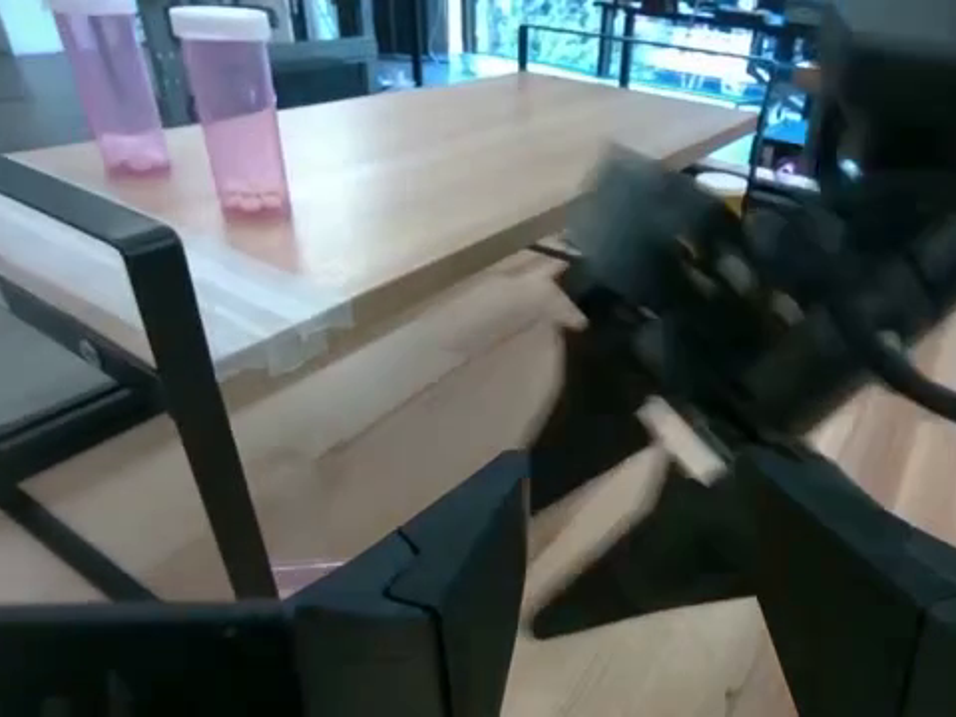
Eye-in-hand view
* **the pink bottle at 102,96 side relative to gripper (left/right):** left
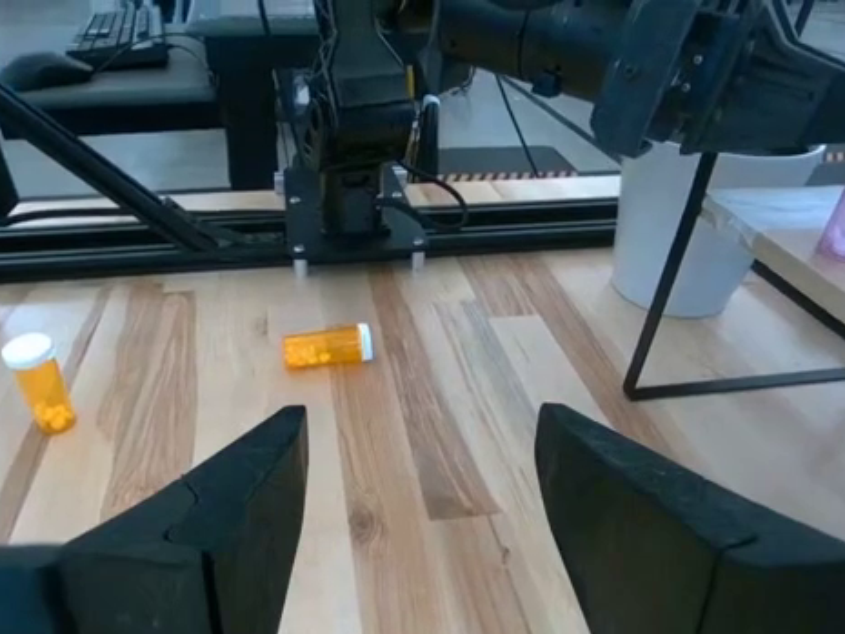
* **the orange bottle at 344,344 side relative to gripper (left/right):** left
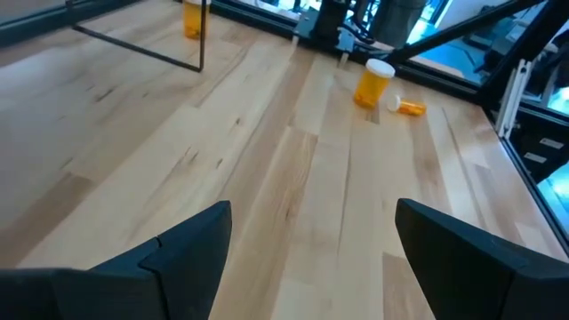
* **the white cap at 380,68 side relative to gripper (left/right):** right
